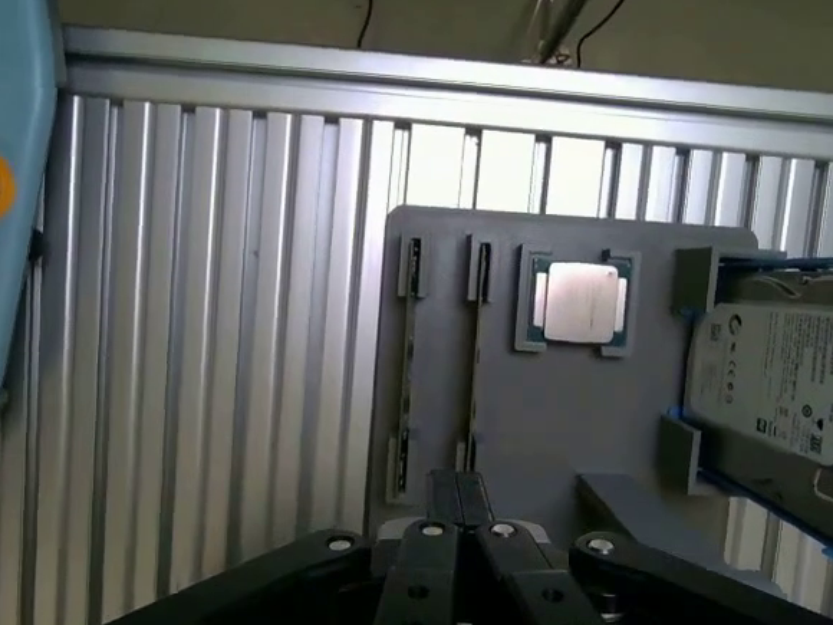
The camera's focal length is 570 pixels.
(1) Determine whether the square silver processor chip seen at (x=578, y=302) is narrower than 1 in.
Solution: nope
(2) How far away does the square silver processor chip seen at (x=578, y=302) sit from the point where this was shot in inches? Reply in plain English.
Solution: Maybe 12 in.
